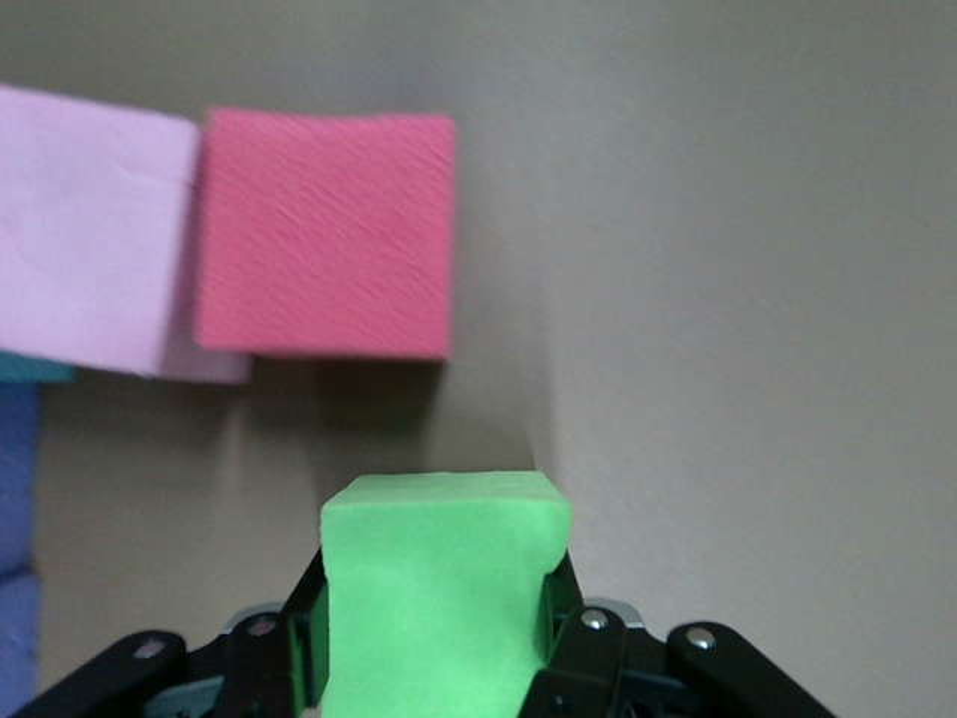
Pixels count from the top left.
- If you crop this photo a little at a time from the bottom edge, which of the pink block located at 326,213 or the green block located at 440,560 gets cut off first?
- the green block
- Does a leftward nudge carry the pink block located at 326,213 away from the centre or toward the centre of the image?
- away from the centre
